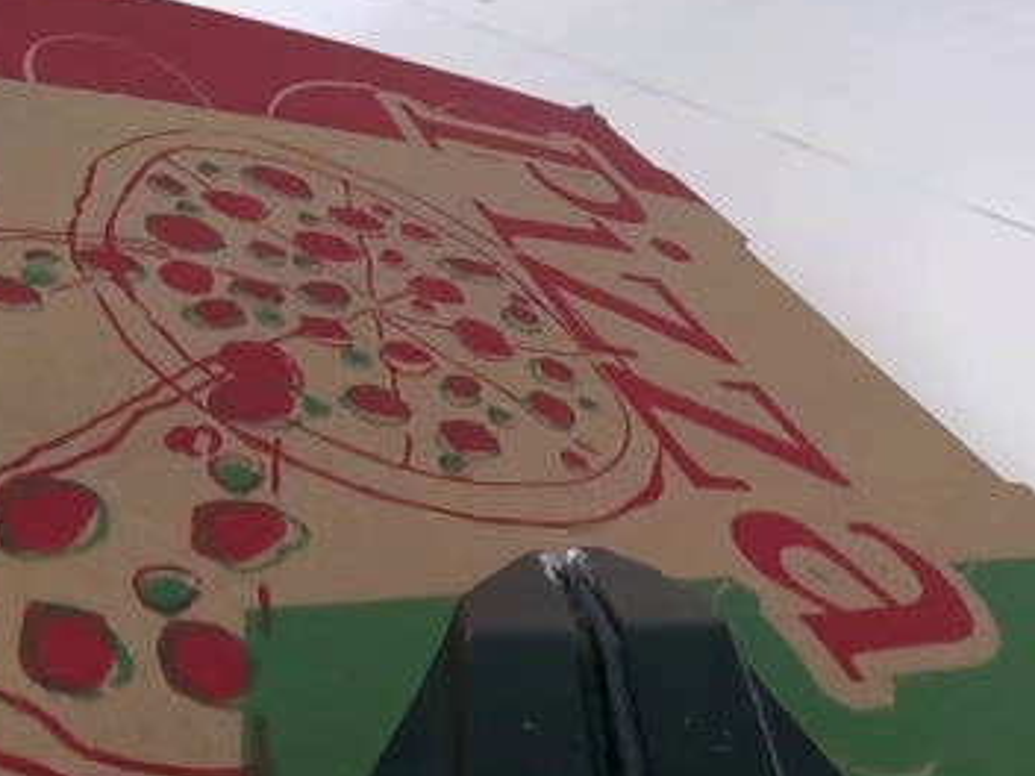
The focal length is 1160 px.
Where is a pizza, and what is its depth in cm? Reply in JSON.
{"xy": [377, 345], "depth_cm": 15.4}
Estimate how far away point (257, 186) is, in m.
0.177
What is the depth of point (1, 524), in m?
0.107
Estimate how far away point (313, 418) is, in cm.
13.7
